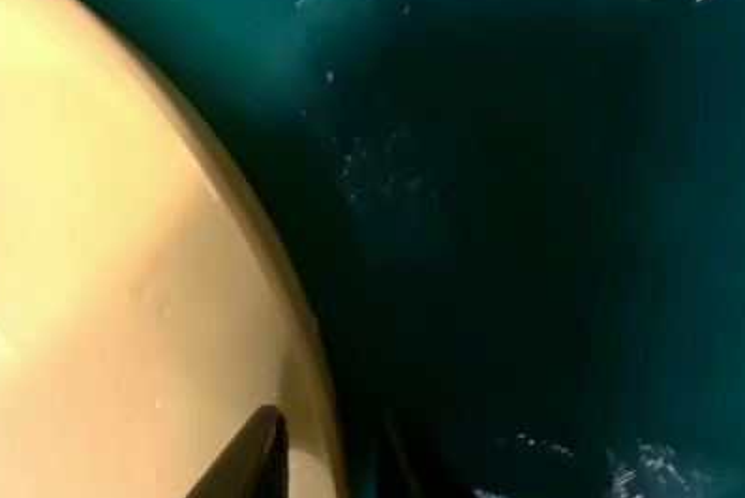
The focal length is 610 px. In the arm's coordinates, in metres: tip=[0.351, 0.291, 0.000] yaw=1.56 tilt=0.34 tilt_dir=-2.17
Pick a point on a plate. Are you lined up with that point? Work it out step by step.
Plate: at (17, 258)
Where the gripper would land: (329, 441)
Gap right in the image ≈ -0.056 m
Gap up in the image ≈ 0.024 m
Image right, in the arm's axes = (cos(yaw), sin(yaw)) = (cos(1.56), sin(1.56)) = (0.011, 1.000)
Image up, in the arm's axes = (-sin(yaw), cos(yaw)) = (-1.000, 0.011)
Move = gap right × image right + gap up × image up = -0.056 × (0.011, 1.000) + 0.024 × (-1.000, 0.011) = (-0.025, -0.056) m
Goal = tip + move = (0.351, 0.291) + (-0.025, -0.056) = (0.326, 0.235) m
Distance to move = √((-0.025)² + (-0.056)²) = 0.061 m
Lined up (within 0.02 m)? 0.061 ≥ 0.02, so no
